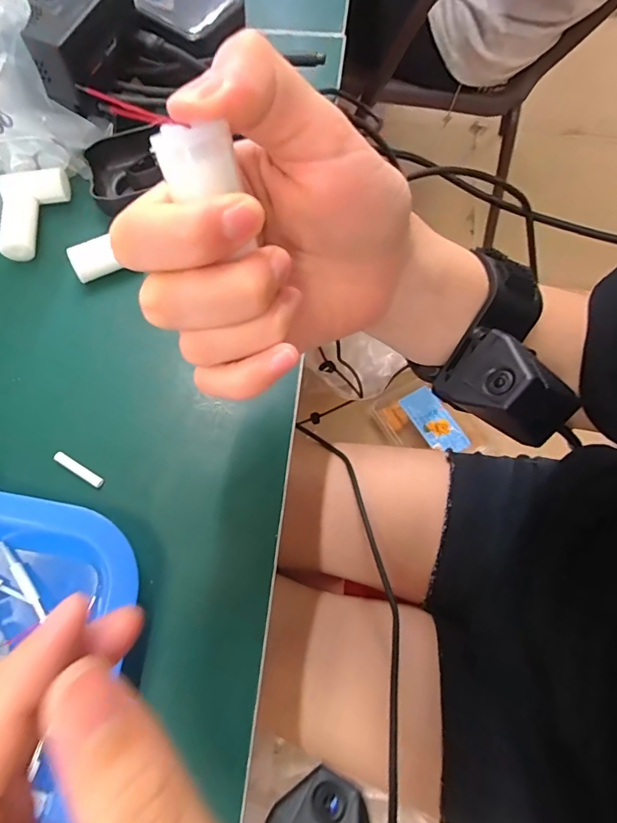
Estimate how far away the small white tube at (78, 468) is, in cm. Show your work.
Edge pixels: (54, 454), (102, 486)
Actual size: about 3.2 cm
Size in the image = sqrt((102 - 54)^2 + (486 - 454)^2) = 58 px
Focal length: about 450 px
Depth = focal length * actual size / size in the image = 450 * 3.2 / 58 = 24.8 cm
